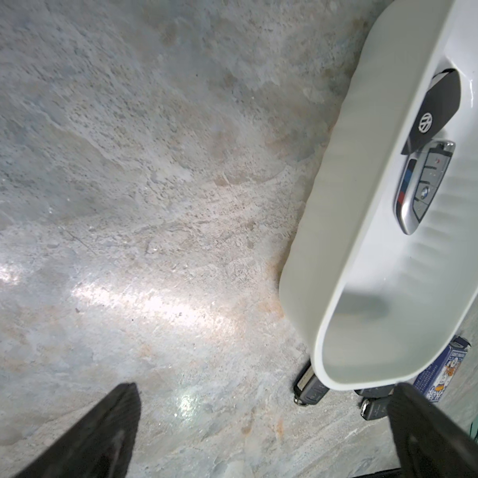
- How far is the black car key located at 310,390 in front of your fingers, counting only the gripper's forward direction? Round it.
- About 10 cm
- Does reaching the black car key located at 310,390 mean moving the hand left or right?
- Right
